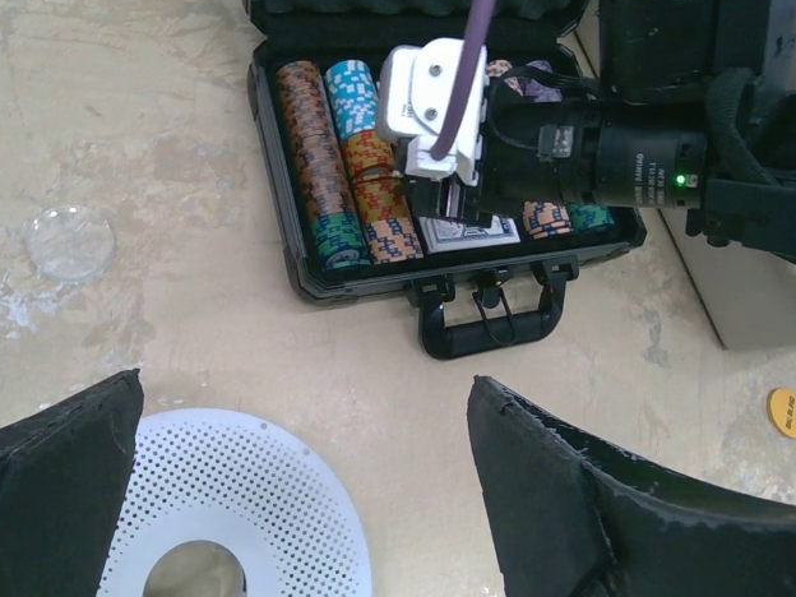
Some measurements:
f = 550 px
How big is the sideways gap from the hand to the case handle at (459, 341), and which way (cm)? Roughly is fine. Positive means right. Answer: 11
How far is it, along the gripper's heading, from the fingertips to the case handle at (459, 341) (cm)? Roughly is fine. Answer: 18
